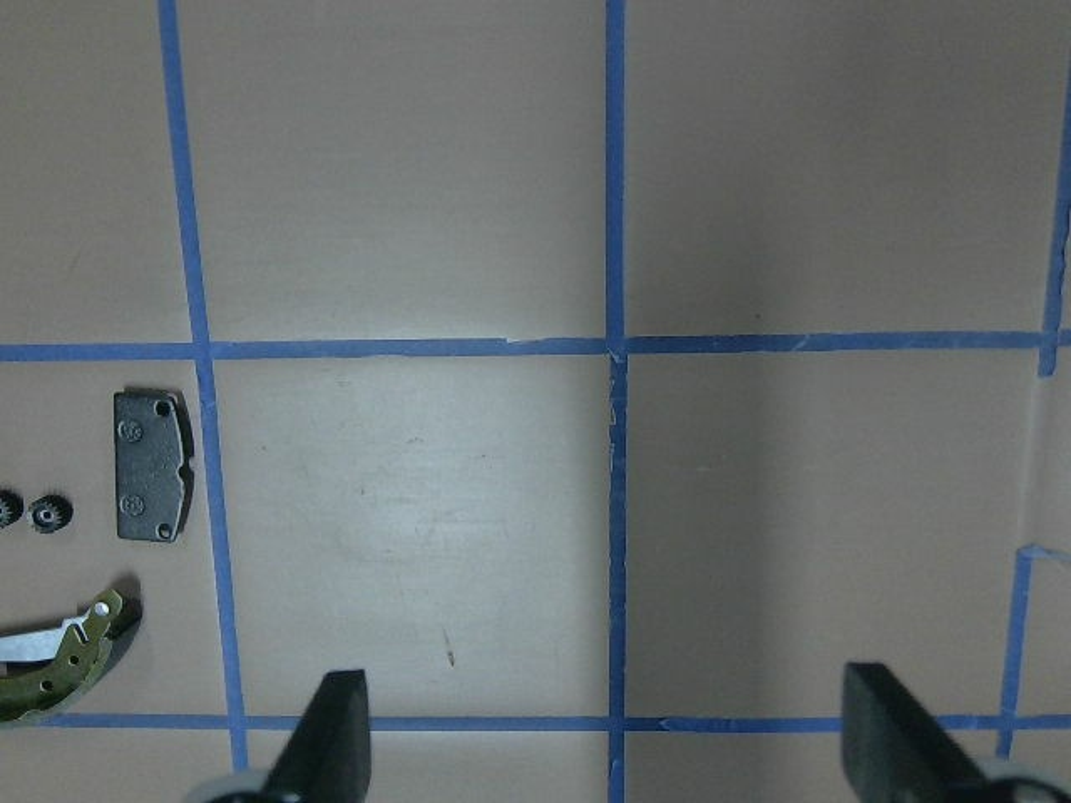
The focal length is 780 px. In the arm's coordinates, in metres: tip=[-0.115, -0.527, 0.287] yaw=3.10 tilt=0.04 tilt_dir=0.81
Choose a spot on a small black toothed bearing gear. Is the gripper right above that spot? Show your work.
Small black toothed bearing gear: at (51, 514)
Spot straight below the gripper: (577, 431)
Error right in the picture ≈ -0.317 m
Error up in the picture ≈ -0.044 m
Picture right, in the arm's axes = (cos(yaw), sin(yaw)) = (cos(3.10), sin(3.10)) = (-0.999, 0.042)
Picture up, in the arm's axes = (-sin(yaw), cos(yaw)) = (-0.042, -0.999)
Move = error right * picture right + error up * picture up = -0.317 * (-0.999, 0.042) + (-0.044) * (-0.042, -0.999) = (0.319, 0.031) m
New position = tip + move = (-0.115, -0.527) + (0.319, 0.031) = (0.204, -0.496) m
Length of the move = sqrt(0.319^2 + 0.031^2) = 0.321 m
Lined up (within 0.02 m)? 0.321 >= 0.02, so no
